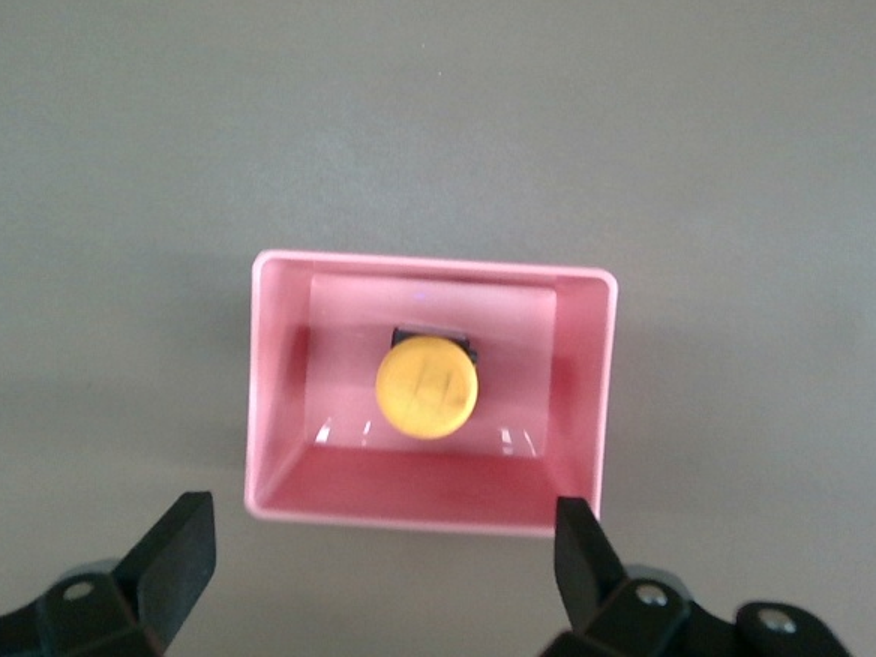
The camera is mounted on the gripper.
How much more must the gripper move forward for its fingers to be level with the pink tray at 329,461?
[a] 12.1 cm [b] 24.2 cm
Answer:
[a]
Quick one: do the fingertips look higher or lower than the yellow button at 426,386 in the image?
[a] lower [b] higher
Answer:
[a]
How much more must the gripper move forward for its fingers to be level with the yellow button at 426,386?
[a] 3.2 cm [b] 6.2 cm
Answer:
[b]
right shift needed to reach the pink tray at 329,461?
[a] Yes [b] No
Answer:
[b]
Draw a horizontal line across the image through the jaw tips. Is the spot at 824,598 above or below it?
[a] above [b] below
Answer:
[b]
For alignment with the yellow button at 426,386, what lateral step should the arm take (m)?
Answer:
0.011 m to the right.
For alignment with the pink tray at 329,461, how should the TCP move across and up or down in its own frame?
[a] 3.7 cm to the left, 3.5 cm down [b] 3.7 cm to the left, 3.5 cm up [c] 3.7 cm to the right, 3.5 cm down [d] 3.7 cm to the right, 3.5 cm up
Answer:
[a]
